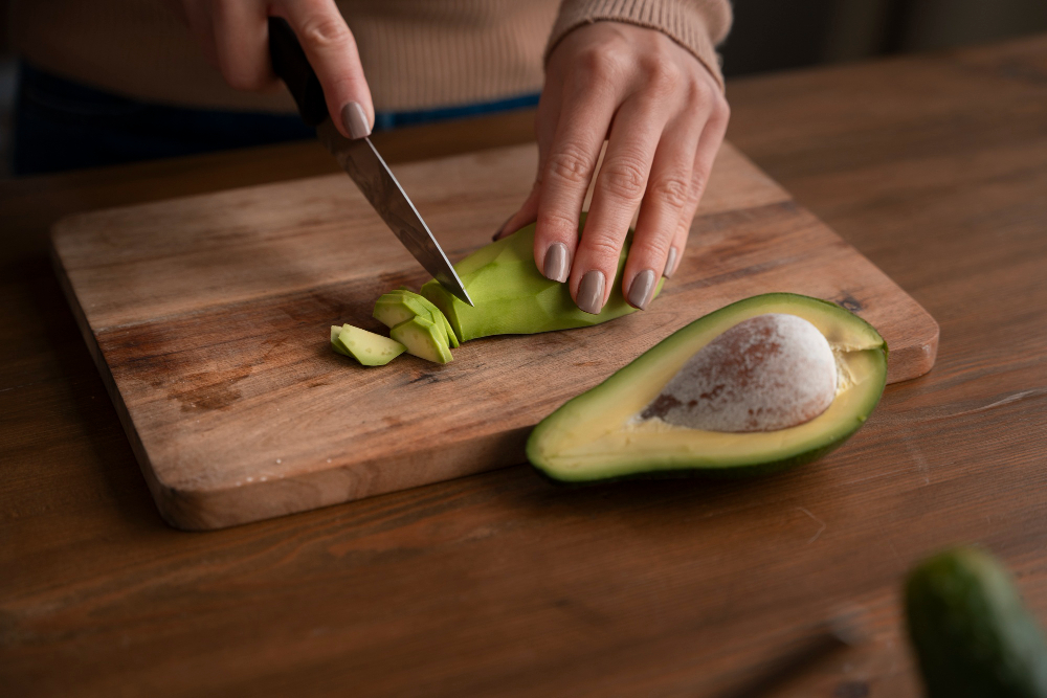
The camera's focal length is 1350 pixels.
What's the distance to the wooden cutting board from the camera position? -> Looking through the camera, the wooden cutting board is about 55.0 centimeters away.
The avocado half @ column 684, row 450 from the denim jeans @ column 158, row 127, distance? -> Going straight from the avocado half @ column 684, row 450 to the denim jeans @ column 158, row 127 covers 37.9 centimeters.
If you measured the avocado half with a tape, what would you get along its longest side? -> Judging from the image, the avocado half is about 12.1 centimeters long.
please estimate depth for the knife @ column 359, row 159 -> From where the picture was taken, the knife @ column 359, row 159 is about 53.2 centimeters away.
